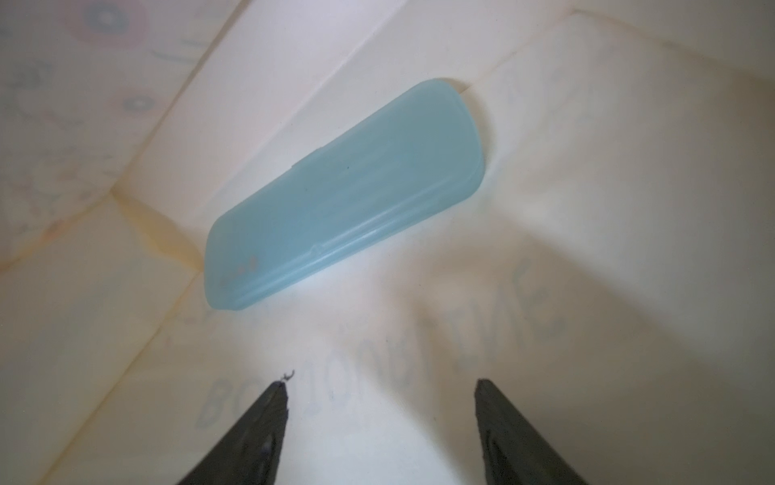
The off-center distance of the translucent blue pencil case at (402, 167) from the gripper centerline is 11 mm to the right.
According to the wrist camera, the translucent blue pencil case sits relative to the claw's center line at 50 mm up.
